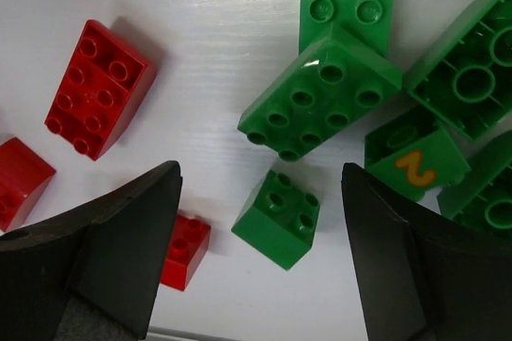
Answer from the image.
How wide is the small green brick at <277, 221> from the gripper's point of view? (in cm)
3.3 cm.
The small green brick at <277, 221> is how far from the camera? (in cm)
15.6 cm.
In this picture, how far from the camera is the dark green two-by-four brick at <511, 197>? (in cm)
13.7 cm.
